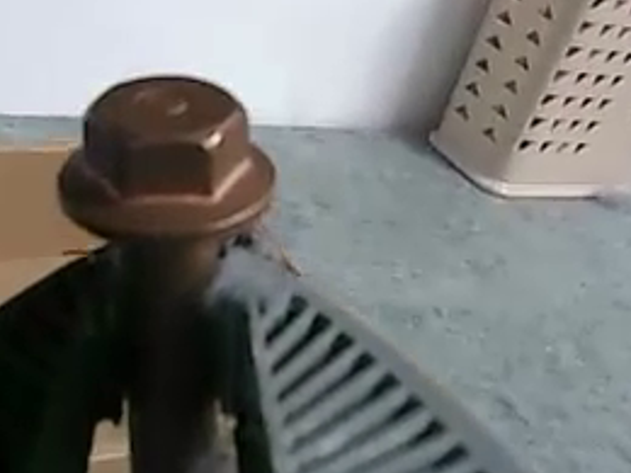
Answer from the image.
Prompt: Need depth of the bolt located at (x=171, y=161) from the camera.
a) 101 mm
b) 50 mm
Response: a

Prompt: Estimate depth: the point at (x=396, y=462).
a) 141 mm
b) 96 mm
c) 207 mm
d) 303 mm
Response: b

Prompt: Would you say the point at (x=605, y=37) sits under 1000 mm away from the camera?
a) Yes
b) No
Response: a

Prompt: Distance from the bolt located at (x=171, y=161) to the point at (x=479, y=78)?
a) 562 mm
b) 377 mm
Response: a

Prompt: Depth to the point at (x=401, y=415), please.
a) 100 mm
b) 47 mm
c) 22 mm
Response: a

Prompt: Work out how far the point at (x=161, y=100) is from the camera's viewpoint.
a) 160 mm
b) 105 mm
c) 246 mm
Response: b

